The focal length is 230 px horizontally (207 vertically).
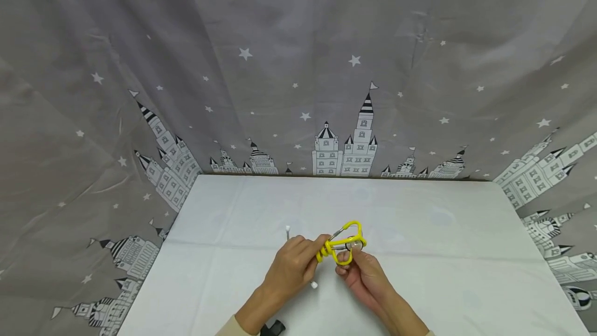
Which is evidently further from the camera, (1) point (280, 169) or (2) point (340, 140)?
(1) point (280, 169)

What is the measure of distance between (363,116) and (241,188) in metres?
0.464

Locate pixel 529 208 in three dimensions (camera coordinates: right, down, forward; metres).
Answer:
(0.630, 0.127, 0.641)

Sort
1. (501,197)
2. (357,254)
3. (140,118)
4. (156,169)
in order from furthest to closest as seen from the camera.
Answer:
(501,197) > (156,169) > (140,118) > (357,254)

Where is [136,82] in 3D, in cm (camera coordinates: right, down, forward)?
(-38.2, -21.2, 49.9)

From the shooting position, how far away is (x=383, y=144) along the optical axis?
25.62 inches

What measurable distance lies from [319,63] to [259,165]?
39.8 cm

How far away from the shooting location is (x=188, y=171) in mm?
738

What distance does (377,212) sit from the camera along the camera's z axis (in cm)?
67.2

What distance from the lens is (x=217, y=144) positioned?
27.02 inches

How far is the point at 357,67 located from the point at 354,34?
0.231 ft

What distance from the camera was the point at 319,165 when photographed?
730 millimetres

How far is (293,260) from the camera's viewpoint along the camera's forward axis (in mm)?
412

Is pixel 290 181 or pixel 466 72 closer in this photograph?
pixel 466 72

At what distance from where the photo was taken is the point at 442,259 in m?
0.567

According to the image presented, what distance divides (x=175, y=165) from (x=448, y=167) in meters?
0.819

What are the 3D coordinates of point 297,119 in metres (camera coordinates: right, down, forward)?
(-0.028, -0.140, 0.577)

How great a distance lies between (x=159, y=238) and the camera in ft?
2.011

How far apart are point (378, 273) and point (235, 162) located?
0.538m

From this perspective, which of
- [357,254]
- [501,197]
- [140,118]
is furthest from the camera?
[501,197]

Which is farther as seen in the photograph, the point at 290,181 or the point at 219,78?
the point at 290,181

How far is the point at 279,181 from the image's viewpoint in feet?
2.522

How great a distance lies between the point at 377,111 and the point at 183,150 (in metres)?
0.580
